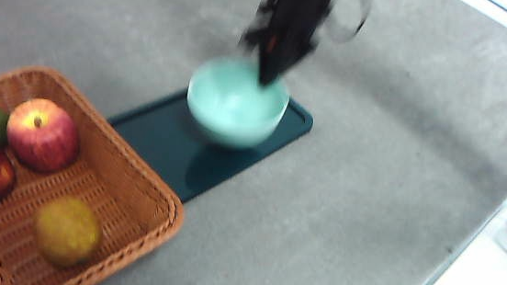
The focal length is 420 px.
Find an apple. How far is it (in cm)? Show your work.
Pixel: (42, 135)
Edges: (16, 155), (69, 116)
Size in pixels = sqrt((69 - 16)^2 + (155 - 116)^2) = 66 px
True size ≈ 6.7 cm
Distance from the camera = focal length * true size / size in pixels = 420 * 6.7 / 66 = 42.6 cm
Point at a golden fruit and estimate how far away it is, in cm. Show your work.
Pixel: (69, 230)
Edges: (56, 198), (78, 263)
Size in pixels = sqrt((78 - 56)^2 + (263 - 198)^2) = 69 px
True size ≈ 6.7 cm
Distance from the camera = focal length * true size / size in pixels = 420 * 6.7 / 69 = 40.8 cm
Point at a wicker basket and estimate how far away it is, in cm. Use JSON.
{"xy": [139, 172], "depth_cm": 43.3}
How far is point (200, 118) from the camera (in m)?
0.50
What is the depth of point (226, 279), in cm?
44.6
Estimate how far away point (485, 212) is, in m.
0.57
